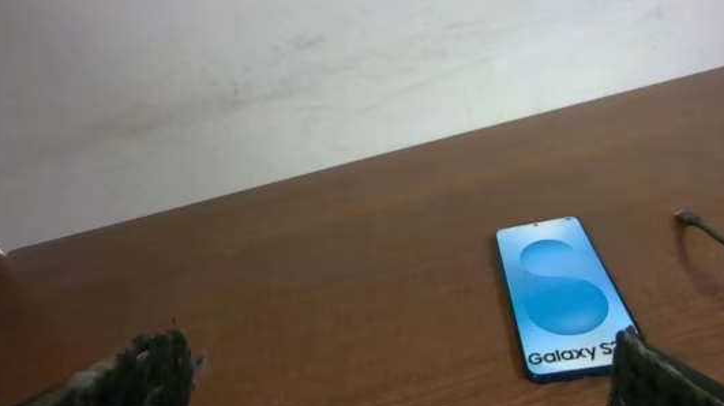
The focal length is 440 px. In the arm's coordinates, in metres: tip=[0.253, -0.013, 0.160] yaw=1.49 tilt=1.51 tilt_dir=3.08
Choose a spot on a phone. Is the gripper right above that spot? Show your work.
Phone: at (570, 314)
Spot straight below the gripper: below the image
Gap right in the image ≈ 0.074 m
Gap up in the image ≈ 0.161 m
Image right, in the arm's axes = (cos(yaw), sin(yaw)) = (cos(1.49), sin(1.49)) = (0.081, 0.997)
Image up, in the arm's axes = (-sin(yaw), cos(yaw)) = (-0.997, 0.081)
Move = gap right * image right + gap up * image up = 0.074 * (0.081, 0.997) + 0.161 * (-0.997, 0.081) = (-0.155, 0.087) m
Goal = tip + move = (0.253, -0.013) + (-0.155, 0.087) = (0.098, 0.074) m
Distance to move = sqrt((-0.155)^2 + 0.087^2) = 0.178 m
Lined up (within 0.02 m)? 0.178 >= 0.02, so no
